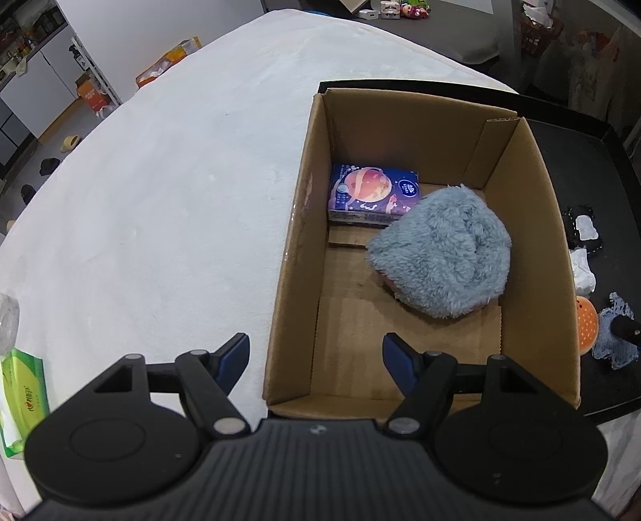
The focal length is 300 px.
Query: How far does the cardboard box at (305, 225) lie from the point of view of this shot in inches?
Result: 5.8
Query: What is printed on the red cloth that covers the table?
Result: The cloth covering the table is white and plain, not red.
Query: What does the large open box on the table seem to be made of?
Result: brown cardboard
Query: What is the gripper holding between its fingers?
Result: nothing
